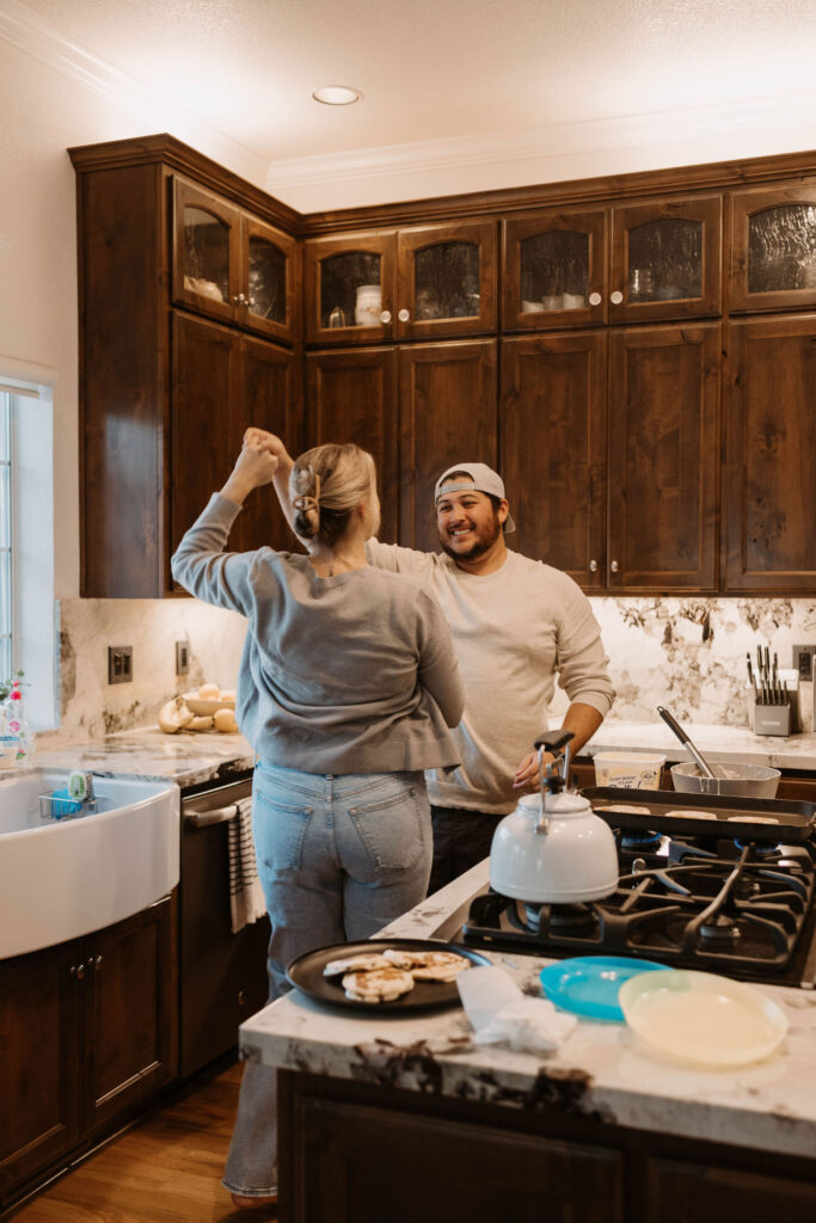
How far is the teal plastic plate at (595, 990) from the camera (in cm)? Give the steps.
Opposite edges: (539, 980), (667, 967)
True span ~ 13.0 cm
Span in pixels = sqrt((667 - 539)**2 + (980 - 967)**2) = 129 px
Focal length ~ 1110 px
Distance from the camera = focal length * true span / span in pixels = 1110 * 13.0 / 129 = 111.9 cm
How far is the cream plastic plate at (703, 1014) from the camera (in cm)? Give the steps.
Opposite edges: (619, 1002), (787, 1035)
True span ~ 15.8 cm
Span in pixels = sqrt((787 - 619)**2 + (1035 - 1002)**2) = 171 px
Distance from the camera = focal length * true span / span in pixels = 1110 * 15.8 / 171 = 102.6 cm
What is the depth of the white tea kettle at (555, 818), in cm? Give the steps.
Opposite edges: (553, 731), (553, 905)
True span ~ 20.0 cm
Span in pixels = 905 - 731 = 174 px
Distance from the camera = focal length * true span / span in pixels = 1110 * 20.0 / 174 = 127.6 cm
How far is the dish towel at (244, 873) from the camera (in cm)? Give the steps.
Opposite edges: (242, 798), (248, 925)
True span ~ 35.2 cm
Span in pixels = sqrt((248 - 242)**2 + (925 - 798)**2) = 127 px
Distance from the camera = focal length * true span / span in pixels = 1110 * 35.2 / 127 = 307.7 cm
